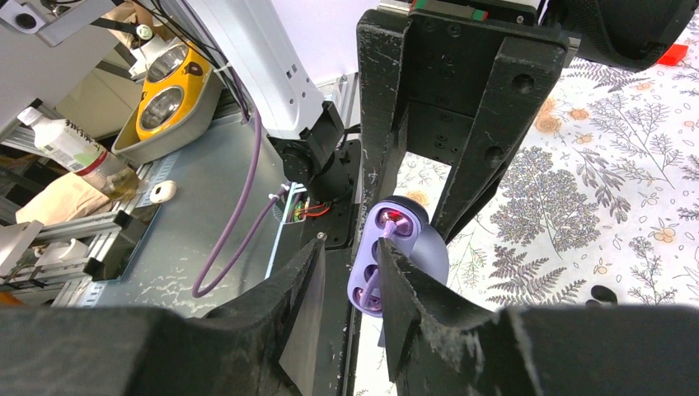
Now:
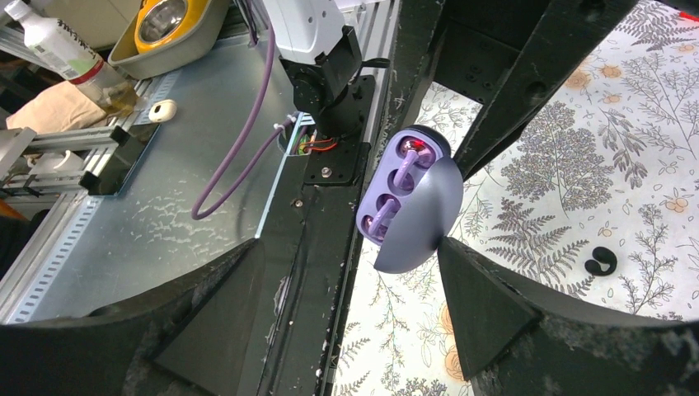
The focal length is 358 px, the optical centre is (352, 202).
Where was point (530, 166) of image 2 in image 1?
[517, 211]
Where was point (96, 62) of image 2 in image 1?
[101, 153]
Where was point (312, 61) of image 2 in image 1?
[297, 136]
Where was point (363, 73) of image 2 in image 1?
[348, 138]
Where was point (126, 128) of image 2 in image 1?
[129, 211]
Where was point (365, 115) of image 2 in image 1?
[355, 178]
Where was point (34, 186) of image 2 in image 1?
[39, 278]
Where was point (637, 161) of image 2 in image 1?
[619, 195]
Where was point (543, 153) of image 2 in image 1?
[528, 197]
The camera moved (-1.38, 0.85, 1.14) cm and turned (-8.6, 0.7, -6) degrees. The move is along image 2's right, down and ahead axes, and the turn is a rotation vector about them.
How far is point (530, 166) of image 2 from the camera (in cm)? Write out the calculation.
In image 1: (517, 211)
Lens distortion: small
Without the rotation = (517, 211) rotated by (8.6, -0.7, 6) degrees = (513, 174)
Disparity in x = 513 - 530 = -17 px
Pixels from centre = 513 - 352 = 161 px
Depth = (focal length × move right - pixels from centre × move ahead) / disparity = (358 × (-1.38) - 161 × 1.14) / (-17) = (-494.04 - 183.54) / (-17) = -677.58 / (-17) = 39.9 cm
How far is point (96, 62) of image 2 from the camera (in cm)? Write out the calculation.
In image 1: (101, 153)
Lens distortion: small
Without the rotation = (101, 153) rotated by (8.6, -0.7, 6) degrees = (94, 68)
Disparity in y = 68 - 62 = 6 px, too small to triangulate
Depth ≈ 66.5 cm
